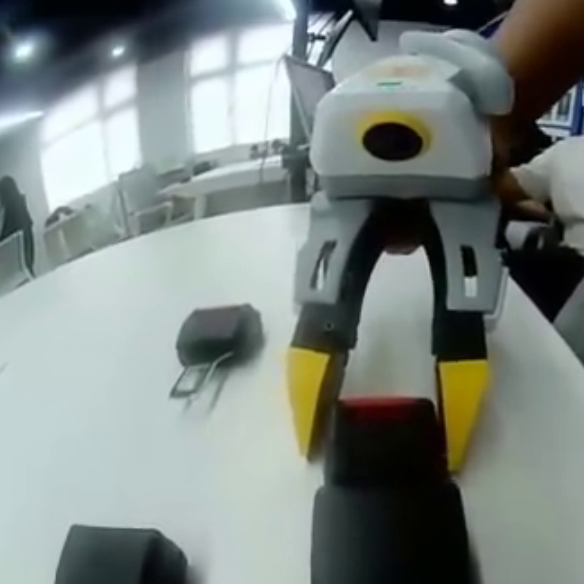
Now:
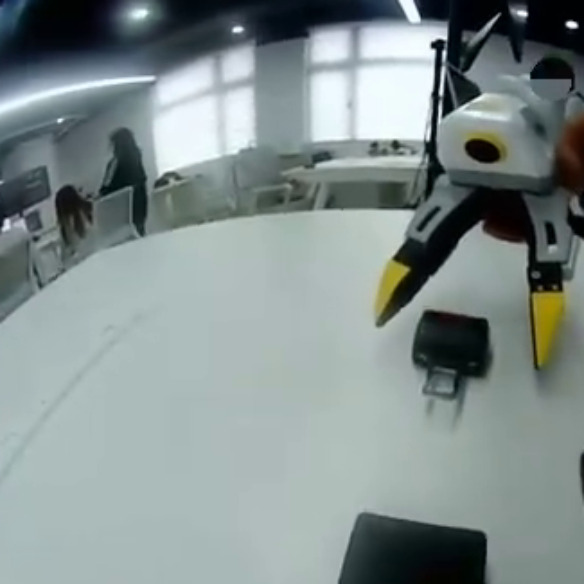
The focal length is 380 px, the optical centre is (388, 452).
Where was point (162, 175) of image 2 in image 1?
[53, 211]
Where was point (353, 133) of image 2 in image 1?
[234, 139]
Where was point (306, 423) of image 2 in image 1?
[83, 447]
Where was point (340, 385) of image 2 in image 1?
[117, 404]
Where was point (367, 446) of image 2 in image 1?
[122, 458]
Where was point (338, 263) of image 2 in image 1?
[159, 279]
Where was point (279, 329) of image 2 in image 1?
[87, 361]
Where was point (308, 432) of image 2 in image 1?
[83, 455]
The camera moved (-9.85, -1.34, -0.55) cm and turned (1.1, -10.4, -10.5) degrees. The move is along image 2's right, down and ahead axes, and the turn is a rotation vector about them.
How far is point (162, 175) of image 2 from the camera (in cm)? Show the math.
Same point in image 1: (53, 211)
Lens distortion: too large to triangulate
Depth by eye: about 289.7 cm
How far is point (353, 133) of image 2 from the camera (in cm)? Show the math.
Same point in image 1: (234, 139)
Lens distortion: too large to triangulate
Depth by eye: about 301.1 cm
